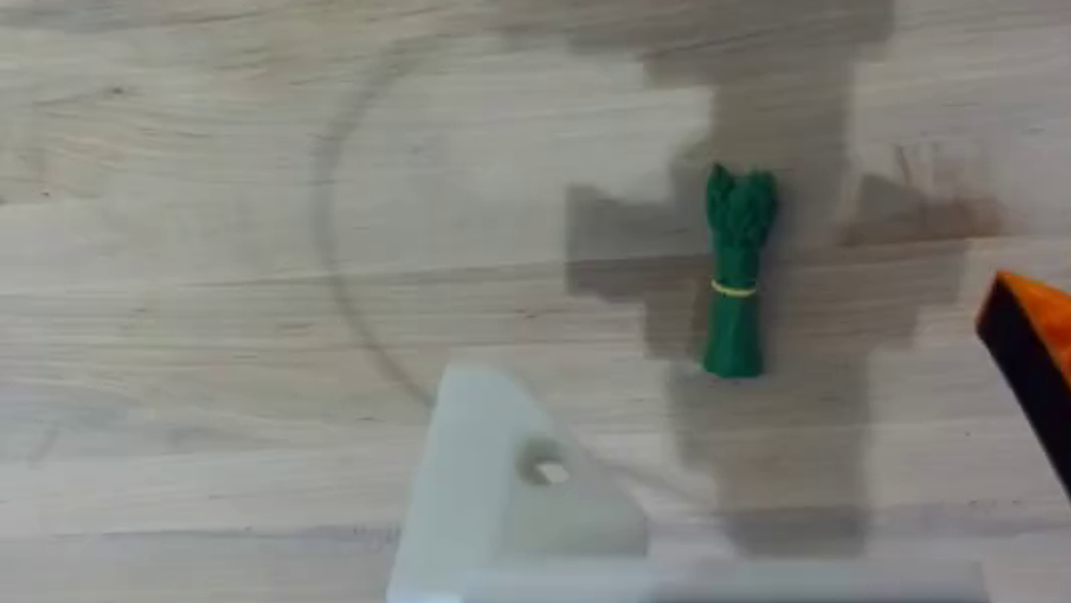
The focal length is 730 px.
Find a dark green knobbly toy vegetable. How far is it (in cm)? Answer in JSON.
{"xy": [738, 197], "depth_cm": 33.9}
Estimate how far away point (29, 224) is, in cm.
37.5
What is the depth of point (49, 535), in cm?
39.3
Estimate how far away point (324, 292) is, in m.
0.370
